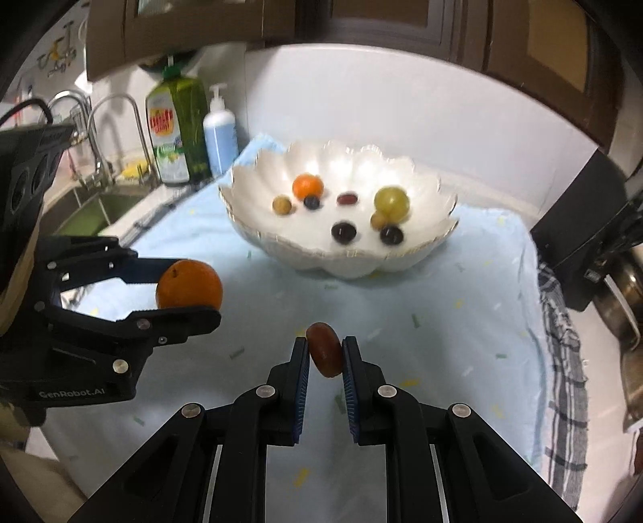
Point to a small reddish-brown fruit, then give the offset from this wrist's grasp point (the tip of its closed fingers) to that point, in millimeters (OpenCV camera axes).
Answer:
(324, 349), offset (-1, -2, -15)

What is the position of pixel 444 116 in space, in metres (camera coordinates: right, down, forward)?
(0.188, -0.252, 0.297)

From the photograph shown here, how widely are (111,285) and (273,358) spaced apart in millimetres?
236

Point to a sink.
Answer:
(93, 209)

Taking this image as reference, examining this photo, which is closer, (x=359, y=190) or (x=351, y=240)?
(x=351, y=240)

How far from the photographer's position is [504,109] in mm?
244

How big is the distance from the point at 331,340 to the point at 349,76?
1.277 feet

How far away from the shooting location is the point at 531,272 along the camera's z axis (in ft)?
0.883

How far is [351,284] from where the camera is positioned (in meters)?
0.251

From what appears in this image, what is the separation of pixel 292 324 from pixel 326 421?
0.297 feet

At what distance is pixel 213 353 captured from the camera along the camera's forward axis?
191 millimetres

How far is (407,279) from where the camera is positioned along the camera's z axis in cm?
25.9

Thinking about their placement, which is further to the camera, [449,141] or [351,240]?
[449,141]

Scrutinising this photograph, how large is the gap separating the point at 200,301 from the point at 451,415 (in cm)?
13.2

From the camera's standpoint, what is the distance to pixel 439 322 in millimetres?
223

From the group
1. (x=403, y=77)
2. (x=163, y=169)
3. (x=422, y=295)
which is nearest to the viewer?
(x=422, y=295)

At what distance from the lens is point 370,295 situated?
0.243m

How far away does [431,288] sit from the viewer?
0.252 meters

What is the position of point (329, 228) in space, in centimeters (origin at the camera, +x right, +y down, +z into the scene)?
(0.6, -6.1, 30.8)
